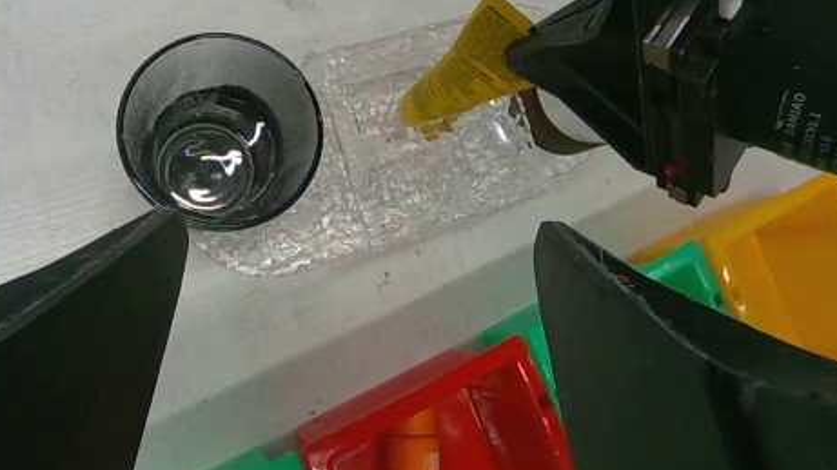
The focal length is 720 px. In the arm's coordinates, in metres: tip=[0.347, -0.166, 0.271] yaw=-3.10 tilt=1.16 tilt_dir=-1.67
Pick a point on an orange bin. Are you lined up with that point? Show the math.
Orange bin: pixel (794, 260)
Where the gripper would land if lowered vertically: (225, 291)
Error right in the picture: about 0.373 m
Error up in the picture: about 0.031 m
Picture right, in the arm's axes = (cos(yaw), sin(yaw)) = (cos(-3.10), sin(-3.10)) = (-0.999, -0.042)
Picture up, in the arm's axes = (-sin(yaw), cos(yaw)) = (0.042, -0.999)
Move = error right * picture right + error up * picture up = 0.373 * (-0.999, -0.042) + 0.031 * (0.042, -0.999) = (-0.371, -0.047) m
Target = tip + move = (0.347, -0.166) + (-0.371, -0.047) = (-0.024, -0.213) m
Length of the move = sqrt((-0.371)^2 + (-0.047)^2) = 0.374 m
Lined up (within 0.02 m)? 0.374 >= 0.02, so no
